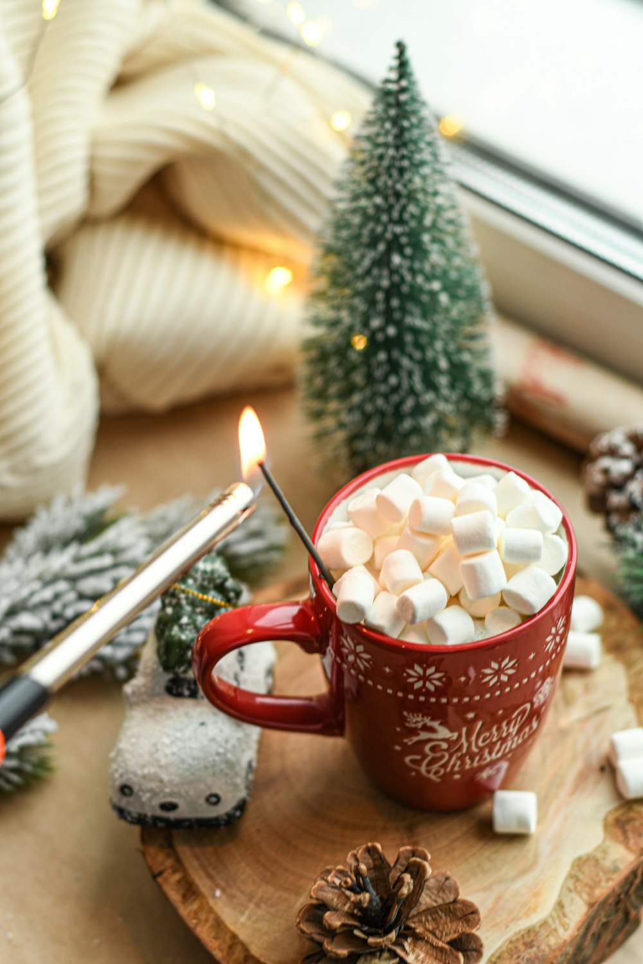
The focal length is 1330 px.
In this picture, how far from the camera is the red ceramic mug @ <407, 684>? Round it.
~42 cm

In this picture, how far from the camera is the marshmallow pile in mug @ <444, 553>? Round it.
~42 cm

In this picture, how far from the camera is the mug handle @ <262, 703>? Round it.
~46 cm

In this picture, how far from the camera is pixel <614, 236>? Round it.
~65 cm

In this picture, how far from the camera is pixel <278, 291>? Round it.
~69 cm

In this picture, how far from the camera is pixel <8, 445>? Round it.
~59 cm

